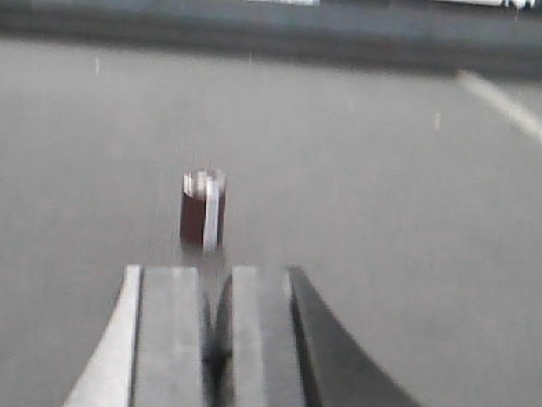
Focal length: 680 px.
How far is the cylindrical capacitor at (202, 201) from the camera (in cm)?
45.6
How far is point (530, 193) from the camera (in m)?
0.595
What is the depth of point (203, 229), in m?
0.454
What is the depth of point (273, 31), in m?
0.928
